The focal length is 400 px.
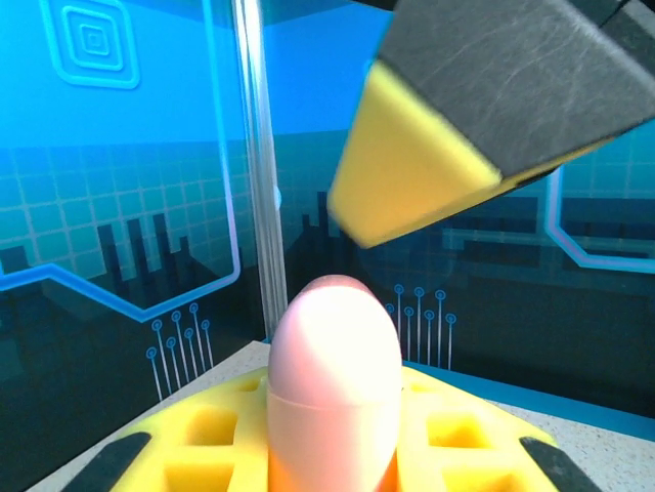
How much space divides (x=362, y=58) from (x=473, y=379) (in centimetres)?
55.0

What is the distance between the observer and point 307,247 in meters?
0.785

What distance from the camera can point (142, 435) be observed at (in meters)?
0.063

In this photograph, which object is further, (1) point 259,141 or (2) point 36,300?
(1) point 259,141

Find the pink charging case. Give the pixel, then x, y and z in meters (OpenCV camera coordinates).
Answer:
[333,378], at (0.001, 0.018, 0.054)

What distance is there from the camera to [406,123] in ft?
0.256

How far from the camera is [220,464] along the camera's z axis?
60 mm

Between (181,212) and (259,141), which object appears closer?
(181,212)

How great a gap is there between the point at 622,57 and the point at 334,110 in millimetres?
645

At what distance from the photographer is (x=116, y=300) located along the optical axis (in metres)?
0.566

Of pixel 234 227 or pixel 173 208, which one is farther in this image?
pixel 234 227

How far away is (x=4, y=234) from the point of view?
0.450 metres

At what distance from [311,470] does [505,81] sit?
7.5 centimetres

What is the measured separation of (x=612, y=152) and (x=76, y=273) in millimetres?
705

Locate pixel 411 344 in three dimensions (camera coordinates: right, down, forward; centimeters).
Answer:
(15.2, 17.9, 71.6)

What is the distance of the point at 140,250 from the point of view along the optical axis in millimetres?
595

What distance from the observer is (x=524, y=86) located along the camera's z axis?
0.242 feet

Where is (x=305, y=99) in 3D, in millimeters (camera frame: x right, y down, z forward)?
(-39, -259, 708)
